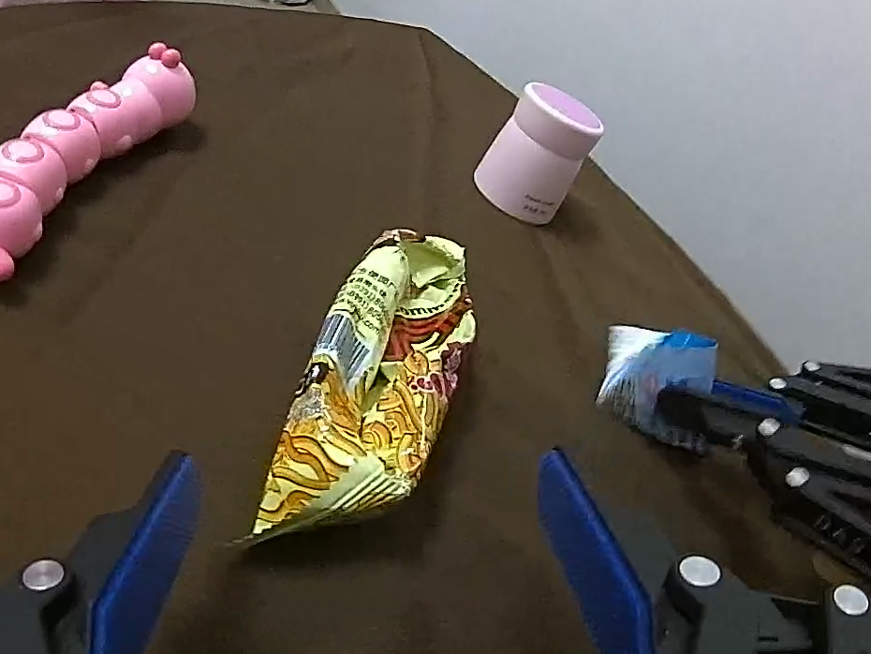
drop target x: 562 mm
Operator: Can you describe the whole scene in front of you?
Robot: A crumpled yellow snack wrapper lies on a dark brown cloth between my two blue-padded gripper fingers. Behind it are a pink segmented caterpillar toy on the left and a pale pink jar on the right. Another black gripper on the right is holding a small blue and white item, and a pale wall is behind it.
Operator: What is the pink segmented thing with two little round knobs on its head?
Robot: It looks like a toy caterpillar.
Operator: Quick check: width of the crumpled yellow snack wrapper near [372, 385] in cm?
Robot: Best guess: 4.3 cm.
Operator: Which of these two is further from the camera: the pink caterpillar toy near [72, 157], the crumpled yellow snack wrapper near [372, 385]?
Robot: The more distant is the pink caterpillar toy.
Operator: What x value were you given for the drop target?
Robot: 562 mm
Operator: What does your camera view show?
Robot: It shows a brown cloth-covered surface with a crumpled wrapper, a pink toy and a pink jar on it, along with two robot grippers.
